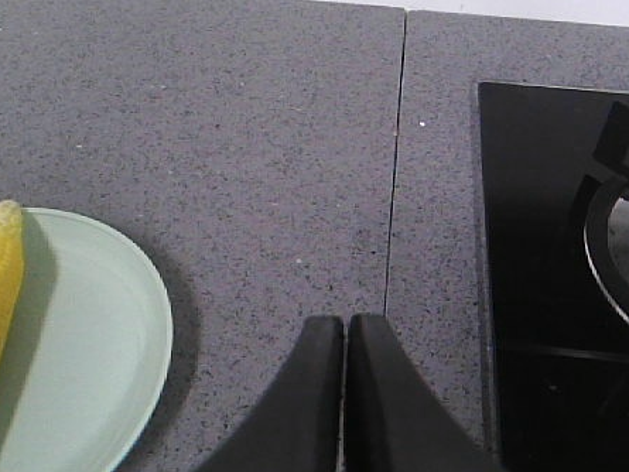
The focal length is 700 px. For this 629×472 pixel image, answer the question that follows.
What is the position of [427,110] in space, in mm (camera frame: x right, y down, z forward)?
(86, -95, 518)

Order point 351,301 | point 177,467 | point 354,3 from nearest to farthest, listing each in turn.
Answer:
point 177,467, point 351,301, point 354,3

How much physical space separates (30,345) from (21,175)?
0.483ft

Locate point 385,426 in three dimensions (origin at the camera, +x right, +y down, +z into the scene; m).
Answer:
(0.008, 0.022, 0.083)

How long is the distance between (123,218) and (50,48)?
0.215 metres

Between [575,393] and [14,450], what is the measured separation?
27.4cm

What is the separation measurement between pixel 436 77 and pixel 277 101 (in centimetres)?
12.9

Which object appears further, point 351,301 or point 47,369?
point 351,301

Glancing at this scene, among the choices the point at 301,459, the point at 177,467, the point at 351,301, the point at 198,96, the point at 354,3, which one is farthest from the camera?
the point at 354,3

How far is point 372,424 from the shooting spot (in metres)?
0.086

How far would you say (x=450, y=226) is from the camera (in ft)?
1.434

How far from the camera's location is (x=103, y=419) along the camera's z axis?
1.129 ft

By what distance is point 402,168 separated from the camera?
0.473 meters

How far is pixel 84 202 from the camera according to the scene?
458 mm

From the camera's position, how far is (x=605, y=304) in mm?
398

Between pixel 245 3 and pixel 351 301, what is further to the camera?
pixel 245 3

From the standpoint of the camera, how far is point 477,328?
1.263ft

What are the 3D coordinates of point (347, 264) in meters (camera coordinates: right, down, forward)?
(0.019, 0.017, 0.414)

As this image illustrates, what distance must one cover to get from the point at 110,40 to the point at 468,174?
322mm

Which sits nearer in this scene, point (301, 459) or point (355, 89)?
point (301, 459)

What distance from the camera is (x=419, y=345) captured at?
0.377 metres

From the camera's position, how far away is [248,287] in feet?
1.335

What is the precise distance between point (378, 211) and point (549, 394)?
5.99 inches
